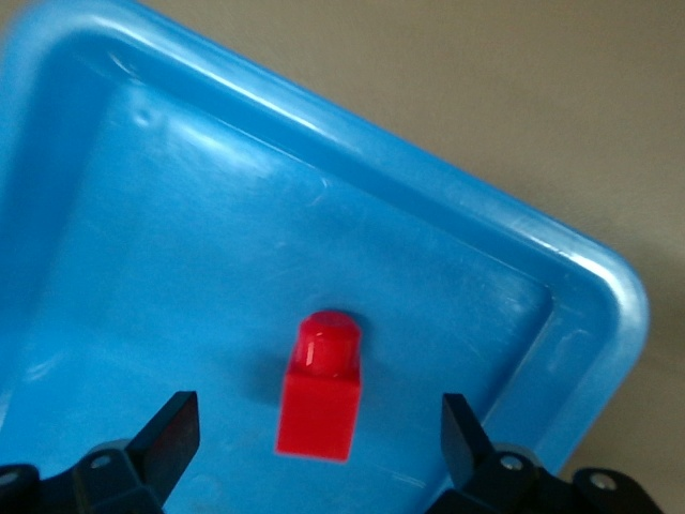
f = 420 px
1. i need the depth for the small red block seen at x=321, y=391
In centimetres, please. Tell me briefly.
The small red block seen at x=321, y=391 lies at roughly 16.7 centimetres from the camera.
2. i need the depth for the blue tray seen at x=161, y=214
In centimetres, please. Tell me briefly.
The blue tray seen at x=161, y=214 lies at roughly 18.1 centimetres from the camera.
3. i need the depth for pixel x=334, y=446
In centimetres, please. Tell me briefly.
Pixel x=334, y=446 lies at roughly 17.3 centimetres from the camera.
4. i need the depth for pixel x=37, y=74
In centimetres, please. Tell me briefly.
Pixel x=37, y=74 lies at roughly 14.1 centimetres from the camera.
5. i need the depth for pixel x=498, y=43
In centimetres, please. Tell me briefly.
Pixel x=498, y=43 lies at roughly 16.6 centimetres from the camera.
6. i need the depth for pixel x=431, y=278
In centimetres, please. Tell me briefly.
Pixel x=431, y=278 lies at roughly 18.7 centimetres from the camera.
